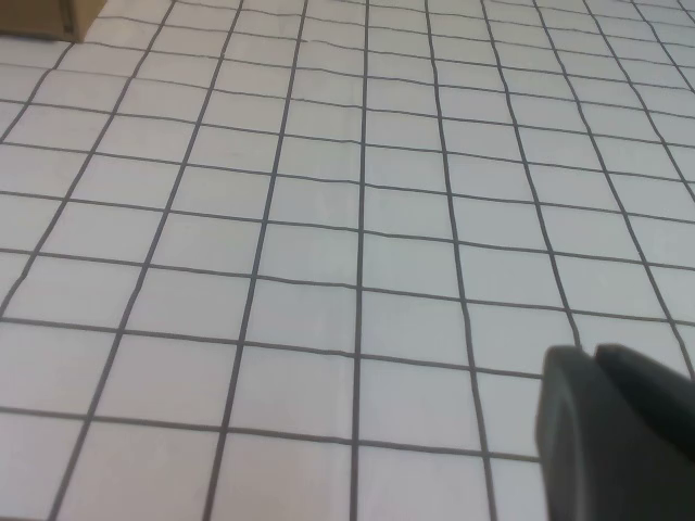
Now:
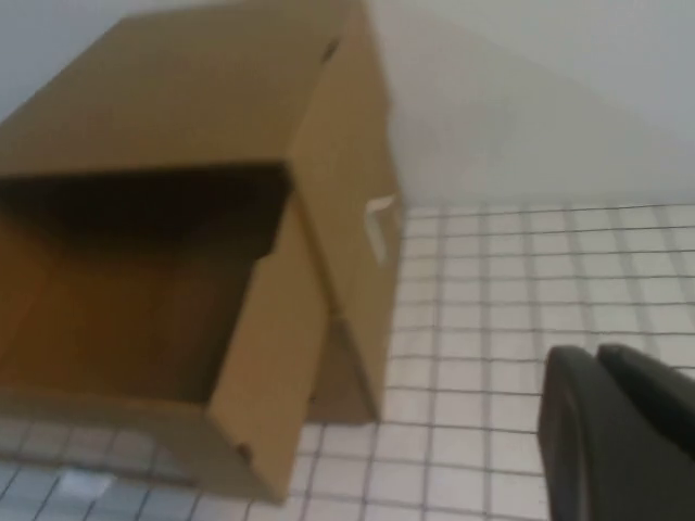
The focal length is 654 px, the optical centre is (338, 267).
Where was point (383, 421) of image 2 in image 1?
[83, 41]
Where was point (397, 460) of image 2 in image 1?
[92, 72]
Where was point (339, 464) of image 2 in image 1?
[5, 69]
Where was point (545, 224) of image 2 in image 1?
out of view
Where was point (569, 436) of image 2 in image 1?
on the gripper
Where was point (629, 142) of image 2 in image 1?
out of view
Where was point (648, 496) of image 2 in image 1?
on the gripper
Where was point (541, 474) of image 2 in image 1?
[278, 98]
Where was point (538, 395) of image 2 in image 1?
[291, 41]
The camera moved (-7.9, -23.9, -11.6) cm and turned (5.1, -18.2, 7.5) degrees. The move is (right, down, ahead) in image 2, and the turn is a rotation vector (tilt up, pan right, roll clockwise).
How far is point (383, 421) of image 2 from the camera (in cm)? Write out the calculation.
Same point in image 1: (83, 41)
Lens distortion: small
With the camera's turn undone = (83, 41) rotated by (-5.1, 18.2, -7.5) degrees = (285, 137)
Disparity in y = 137 - 421 = -284 px
Pixels from centre = 137 - 267 = -130 px
Depth = (focal length * move down - pixels from centre * move ahead) / disparity = (654 * (-23.9) - (-130) * (-11.6)) / (-284) = (-15630.6 - 1508) / (-284) = -17138.6 / (-284) = 60.3 cm
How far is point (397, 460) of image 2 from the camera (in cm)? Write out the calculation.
Same point in image 1: (92, 72)
Lens distortion: small
With the camera's turn undone = (92, 72) rotated by (-5.1, 18.2, -7.5) degrees = (295, 163)
Disparity in y = 163 - 460 = -297 px
Pixels from centre = 163 - 267 = -104 px
Depth = (focal length * move down - pixels from centre * move ahead) / disparity = (654 * (-23.9) - (-104) * (-11.6)) / (-297) = (-15630.6 - 1206.4) / (-297) = -16837 / (-297) = 56.7 cm
